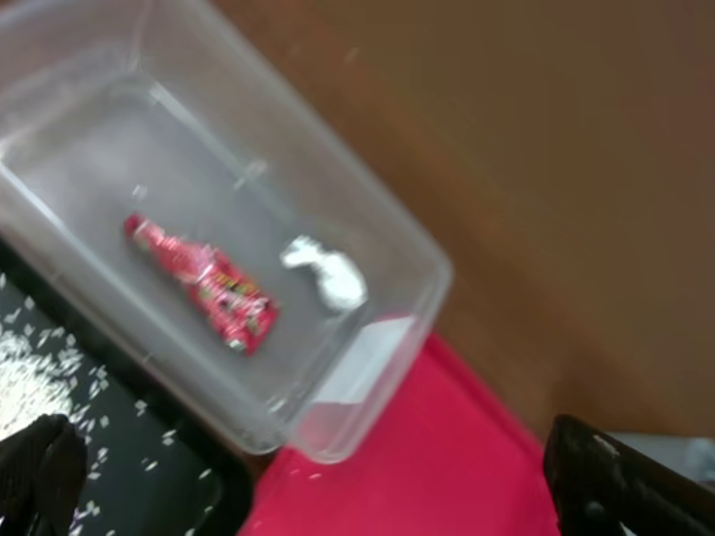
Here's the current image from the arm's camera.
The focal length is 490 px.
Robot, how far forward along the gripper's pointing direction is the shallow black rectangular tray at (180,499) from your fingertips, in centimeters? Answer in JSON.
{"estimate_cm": 15.3}
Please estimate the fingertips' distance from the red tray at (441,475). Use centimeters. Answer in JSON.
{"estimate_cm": 38.7}
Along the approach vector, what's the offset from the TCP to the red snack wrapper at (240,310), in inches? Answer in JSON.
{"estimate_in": 9.9}
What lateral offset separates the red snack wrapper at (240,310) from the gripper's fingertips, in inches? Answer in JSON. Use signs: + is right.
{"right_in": -2.3}
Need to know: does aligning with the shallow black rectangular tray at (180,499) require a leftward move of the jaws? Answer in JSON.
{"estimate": true}
